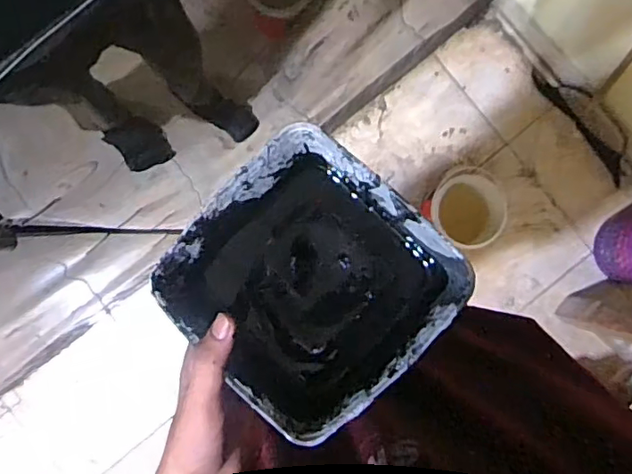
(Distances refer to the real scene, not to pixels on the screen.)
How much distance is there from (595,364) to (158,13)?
140.7 cm

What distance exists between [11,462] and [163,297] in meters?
1.590

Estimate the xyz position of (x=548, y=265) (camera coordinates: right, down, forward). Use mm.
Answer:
(646, 78, 1597)

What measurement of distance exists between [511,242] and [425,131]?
393 millimetres

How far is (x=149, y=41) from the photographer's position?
4.073ft

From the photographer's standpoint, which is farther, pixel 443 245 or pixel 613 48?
pixel 613 48

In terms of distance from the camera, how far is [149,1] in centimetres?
119.8

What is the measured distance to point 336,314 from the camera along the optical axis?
0.423 m

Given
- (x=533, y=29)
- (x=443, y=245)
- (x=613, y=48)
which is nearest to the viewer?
(x=443, y=245)

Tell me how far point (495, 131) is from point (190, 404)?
144.5cm

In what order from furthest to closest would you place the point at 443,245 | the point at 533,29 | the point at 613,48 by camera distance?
1. the point at 533,29
2. the point at 613,48
3. the point at 443,245

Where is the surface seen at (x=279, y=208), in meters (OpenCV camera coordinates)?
(-0.028, -0.022, 0.426)

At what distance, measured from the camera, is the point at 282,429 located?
0.350m

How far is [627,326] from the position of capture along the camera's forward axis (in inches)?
51.93

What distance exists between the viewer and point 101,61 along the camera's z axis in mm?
1233

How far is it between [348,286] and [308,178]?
86 mm

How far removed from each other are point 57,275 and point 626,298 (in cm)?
154.2

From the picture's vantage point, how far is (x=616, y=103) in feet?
4.859

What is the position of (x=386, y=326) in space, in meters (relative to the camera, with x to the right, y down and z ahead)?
(0.051, 0.065, 0.411)

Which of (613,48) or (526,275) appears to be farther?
(526,275)

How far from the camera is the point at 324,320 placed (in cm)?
42.4

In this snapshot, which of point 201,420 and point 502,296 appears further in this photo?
point 502,296

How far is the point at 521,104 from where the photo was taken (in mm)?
1621
